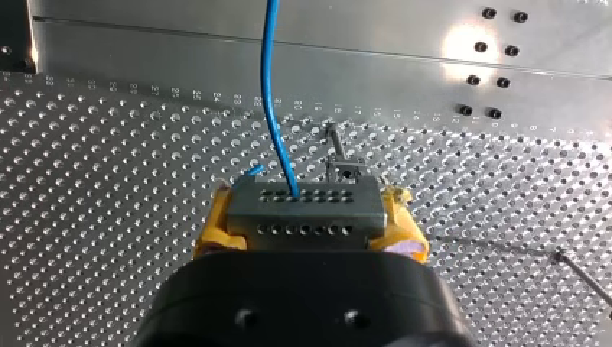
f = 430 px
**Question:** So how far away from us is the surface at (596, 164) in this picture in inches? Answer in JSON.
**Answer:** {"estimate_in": 18.0}

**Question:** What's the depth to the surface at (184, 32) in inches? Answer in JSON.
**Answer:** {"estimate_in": 15.9}

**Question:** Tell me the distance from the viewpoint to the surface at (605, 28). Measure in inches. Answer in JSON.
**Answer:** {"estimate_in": 16.0}

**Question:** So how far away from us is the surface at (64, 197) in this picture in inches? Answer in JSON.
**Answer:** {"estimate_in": 18.3}

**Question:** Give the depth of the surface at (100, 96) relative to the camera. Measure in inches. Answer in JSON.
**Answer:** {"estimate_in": 16.7}

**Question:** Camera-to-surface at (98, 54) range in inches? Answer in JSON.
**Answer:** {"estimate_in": 16.1}

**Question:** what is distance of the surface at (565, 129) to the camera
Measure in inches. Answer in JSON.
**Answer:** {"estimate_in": 17.5}

